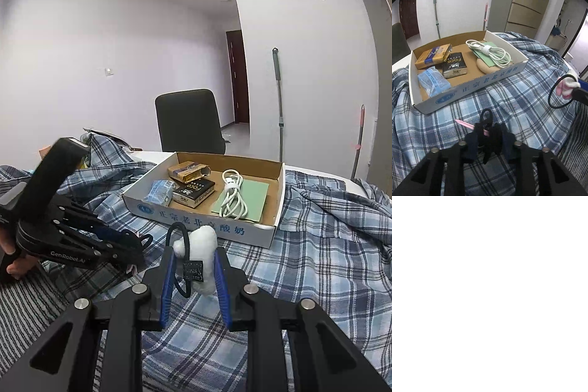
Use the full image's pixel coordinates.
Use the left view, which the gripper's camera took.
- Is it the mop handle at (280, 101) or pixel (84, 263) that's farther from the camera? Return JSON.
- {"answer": "mop handle at (280, 101)"}
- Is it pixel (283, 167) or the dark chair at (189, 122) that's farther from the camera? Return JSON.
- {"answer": "dark chair at (189, 122)"}
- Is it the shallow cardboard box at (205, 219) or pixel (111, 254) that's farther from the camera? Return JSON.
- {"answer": "shallow cardboard box at (205, 219)"}
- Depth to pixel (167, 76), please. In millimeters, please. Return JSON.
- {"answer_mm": 2154}
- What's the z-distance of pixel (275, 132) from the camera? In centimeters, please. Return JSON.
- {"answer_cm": 125.5}
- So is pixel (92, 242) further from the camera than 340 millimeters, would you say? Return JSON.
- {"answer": false}
